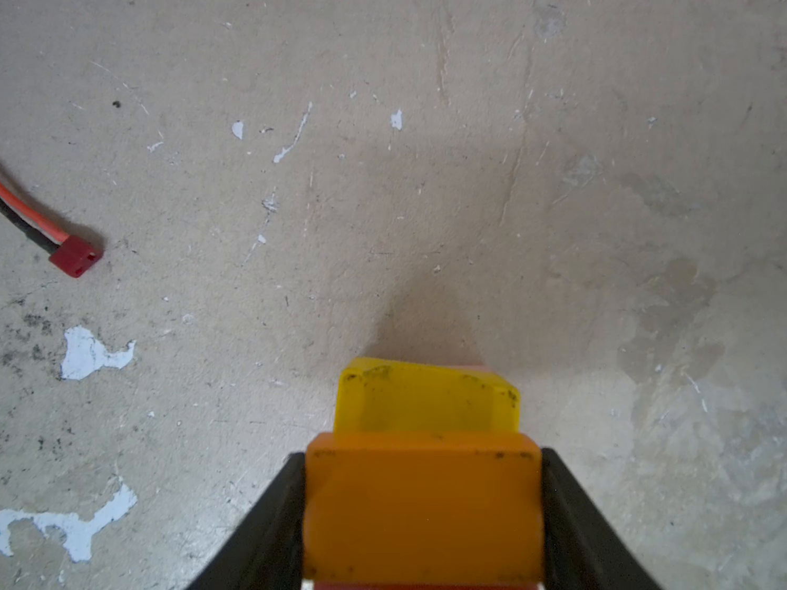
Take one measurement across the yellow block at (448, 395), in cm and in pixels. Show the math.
True size ≈ 5.8 cm
Opposite edges: (337, 395), (520, 396)
Apparent size = √((520 − 337)² + (396 − 395)²) = 183 px
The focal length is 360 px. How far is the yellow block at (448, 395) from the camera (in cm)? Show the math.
Distance from the camera = focal length × true size / apparent size = 360 × 5.8 / 183 = 11.4 cm
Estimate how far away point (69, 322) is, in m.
0.152
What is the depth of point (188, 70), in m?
0.161
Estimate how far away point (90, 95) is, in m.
0.159
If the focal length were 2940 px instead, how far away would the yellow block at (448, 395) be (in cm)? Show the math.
Distance from the camera = focal length × true size / apparent size = 2940 × 5.8 / 183 = 93.2 cm
